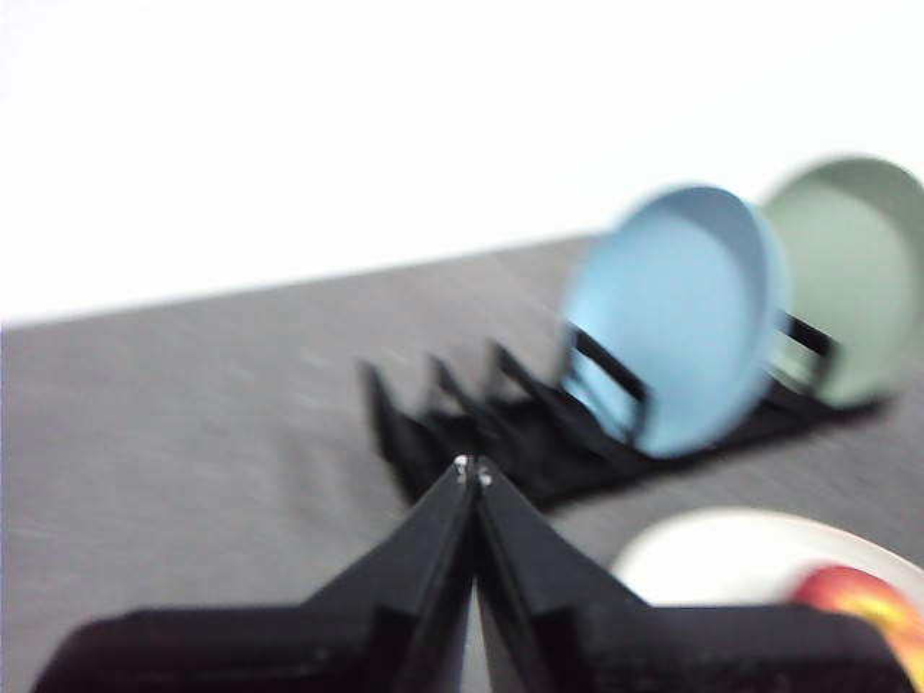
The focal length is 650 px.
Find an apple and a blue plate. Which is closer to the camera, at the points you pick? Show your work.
Apple: pixel (832, 588), depth ~ 31.3 cm
Blue plate: pixel (682, 292), depth ~ 48.7 cm
Comparison: 31.3 < 48.7
Closer: apple
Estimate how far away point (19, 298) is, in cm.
70.6
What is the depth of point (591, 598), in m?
0.079
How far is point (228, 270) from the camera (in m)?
0.775
